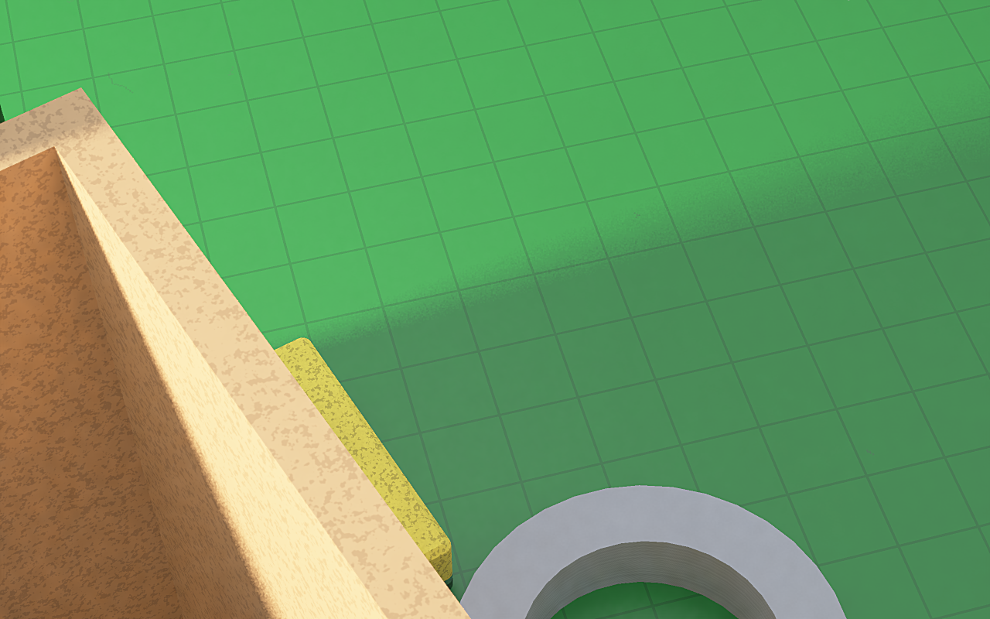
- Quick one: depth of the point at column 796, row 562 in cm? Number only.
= 57.4
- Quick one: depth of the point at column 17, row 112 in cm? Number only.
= 71.7
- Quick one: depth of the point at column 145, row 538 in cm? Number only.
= 53.3
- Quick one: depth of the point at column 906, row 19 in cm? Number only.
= 74.4
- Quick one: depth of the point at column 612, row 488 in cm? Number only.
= 59.0
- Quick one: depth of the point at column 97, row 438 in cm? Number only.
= 49.0
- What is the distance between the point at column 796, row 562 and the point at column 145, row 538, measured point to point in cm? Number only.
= 18.7
